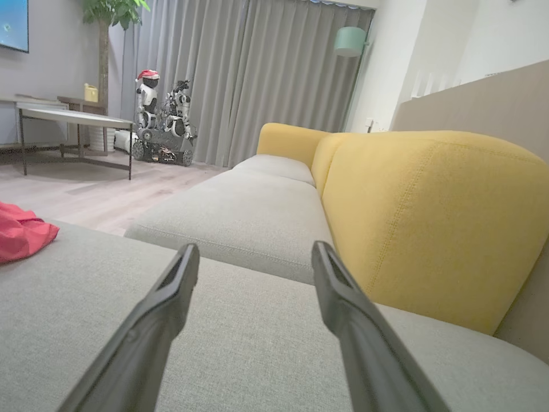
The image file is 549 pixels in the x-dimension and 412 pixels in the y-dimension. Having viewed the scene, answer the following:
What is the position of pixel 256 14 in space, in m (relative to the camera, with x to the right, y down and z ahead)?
(-0.220, -2.261, 3.479)

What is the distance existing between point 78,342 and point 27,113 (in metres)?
2.255

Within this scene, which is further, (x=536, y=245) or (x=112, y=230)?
(x=112, y=230)

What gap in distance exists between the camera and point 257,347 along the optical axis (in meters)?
0.294

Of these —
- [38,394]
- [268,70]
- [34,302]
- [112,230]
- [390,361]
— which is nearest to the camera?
[390,361]

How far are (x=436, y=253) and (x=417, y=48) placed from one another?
1567 millimetres

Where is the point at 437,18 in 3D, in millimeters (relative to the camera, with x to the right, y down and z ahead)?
(885, -1021, 1646)

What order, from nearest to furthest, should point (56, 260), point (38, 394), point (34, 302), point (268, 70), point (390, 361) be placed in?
point (390, 361) < point (38, 394) < point (34, 302) < point (56, 260) < point (268, 70)

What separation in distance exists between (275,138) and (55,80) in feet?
7.257

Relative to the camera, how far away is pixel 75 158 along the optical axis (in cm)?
226.3

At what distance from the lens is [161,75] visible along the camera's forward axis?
12.098 ft

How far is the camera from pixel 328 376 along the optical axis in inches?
10.96

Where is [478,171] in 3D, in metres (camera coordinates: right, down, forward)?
(0.358, -0.060, 0.525)

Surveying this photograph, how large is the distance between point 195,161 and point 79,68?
1.622 metres

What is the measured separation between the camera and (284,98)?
3651 mm

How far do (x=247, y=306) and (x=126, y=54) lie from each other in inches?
171.47

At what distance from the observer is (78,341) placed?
0.817 ft

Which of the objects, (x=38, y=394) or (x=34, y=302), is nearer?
(x=38, y=394)

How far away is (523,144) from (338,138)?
109.1cm

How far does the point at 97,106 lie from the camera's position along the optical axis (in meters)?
2.865

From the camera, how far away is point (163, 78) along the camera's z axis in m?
3.690

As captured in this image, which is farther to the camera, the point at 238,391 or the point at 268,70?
the point at 268,70

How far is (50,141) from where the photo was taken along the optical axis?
233.9cm
